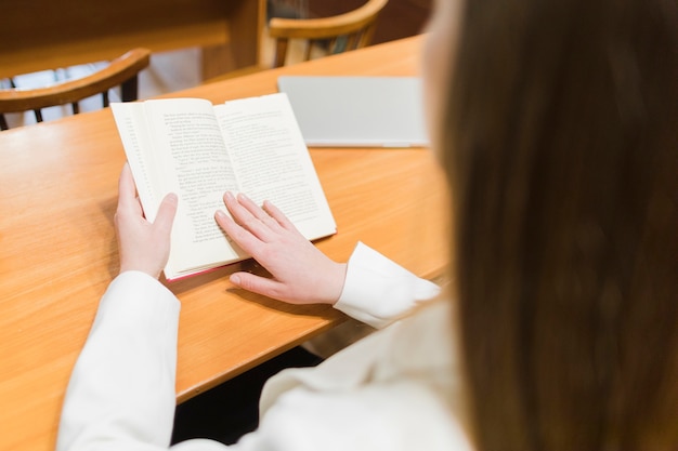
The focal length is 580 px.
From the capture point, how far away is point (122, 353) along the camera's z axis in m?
0.69

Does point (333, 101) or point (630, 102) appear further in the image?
point (333, 101)

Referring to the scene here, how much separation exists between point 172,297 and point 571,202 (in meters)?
0.55

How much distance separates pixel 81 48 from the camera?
78.6 inches

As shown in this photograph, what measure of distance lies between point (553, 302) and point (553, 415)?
0.10 meters

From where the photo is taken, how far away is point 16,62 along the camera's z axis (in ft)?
6.18

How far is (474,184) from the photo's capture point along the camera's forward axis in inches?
15.4

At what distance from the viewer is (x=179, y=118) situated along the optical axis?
0.87m

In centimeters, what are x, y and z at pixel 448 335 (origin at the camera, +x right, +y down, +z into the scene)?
(9, 9, 50)

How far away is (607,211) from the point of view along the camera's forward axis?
1.21 feet

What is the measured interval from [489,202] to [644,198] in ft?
0.31

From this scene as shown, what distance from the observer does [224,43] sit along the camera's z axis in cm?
231

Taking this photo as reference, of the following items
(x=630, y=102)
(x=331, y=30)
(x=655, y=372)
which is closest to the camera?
(x=630, y=102)

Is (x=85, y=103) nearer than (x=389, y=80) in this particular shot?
No

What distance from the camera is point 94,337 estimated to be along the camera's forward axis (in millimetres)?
694

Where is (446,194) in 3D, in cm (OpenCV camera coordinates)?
(9, -3, 47)

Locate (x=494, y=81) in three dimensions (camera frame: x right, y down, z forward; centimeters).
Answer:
(10, -9, 36)

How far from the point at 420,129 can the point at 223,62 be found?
151 cm

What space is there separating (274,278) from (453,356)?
41cm

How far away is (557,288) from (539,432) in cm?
13

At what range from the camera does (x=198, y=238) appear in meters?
0.83

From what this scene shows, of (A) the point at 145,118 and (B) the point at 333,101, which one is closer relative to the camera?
(A) the point at 145,118

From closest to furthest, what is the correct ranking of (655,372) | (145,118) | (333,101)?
(655,372), (145,118), (333,101)
